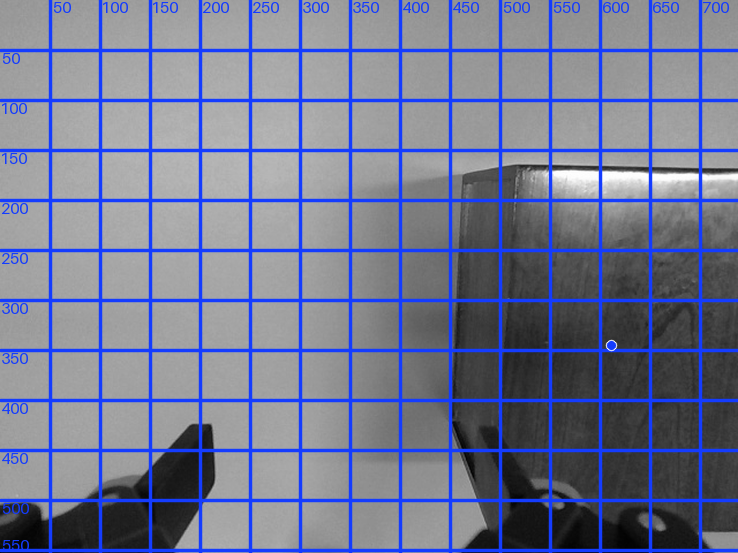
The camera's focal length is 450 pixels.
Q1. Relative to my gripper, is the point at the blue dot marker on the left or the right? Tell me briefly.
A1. Easy: right.

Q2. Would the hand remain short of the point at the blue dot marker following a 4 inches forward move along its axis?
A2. yep

